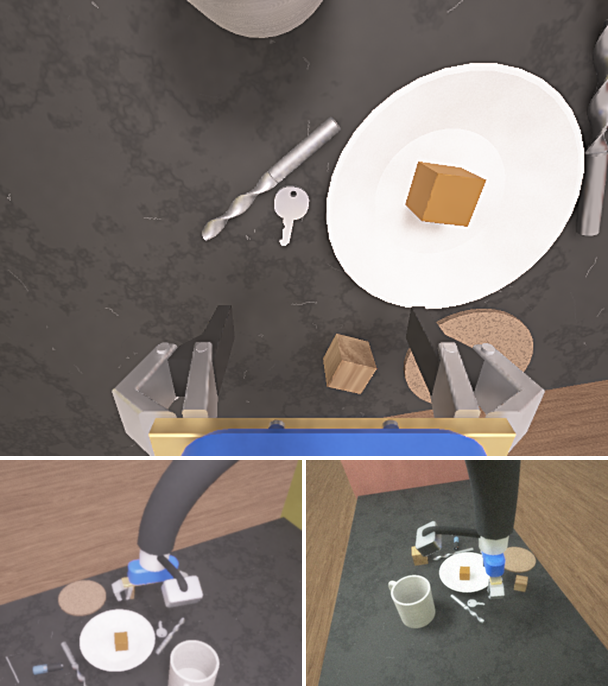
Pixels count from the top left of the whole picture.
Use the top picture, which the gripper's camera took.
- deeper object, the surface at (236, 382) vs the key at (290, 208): The surface at (236, 382).
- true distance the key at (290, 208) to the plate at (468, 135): 10.9cm.
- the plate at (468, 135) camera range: 17.7cm.
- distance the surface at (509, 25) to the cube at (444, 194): 9.0cm.
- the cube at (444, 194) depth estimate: 16.3cm.
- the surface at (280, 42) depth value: 15.7cm.
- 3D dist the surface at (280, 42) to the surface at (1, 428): 36.9cm.
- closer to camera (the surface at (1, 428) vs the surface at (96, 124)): The surface at (96, 124).
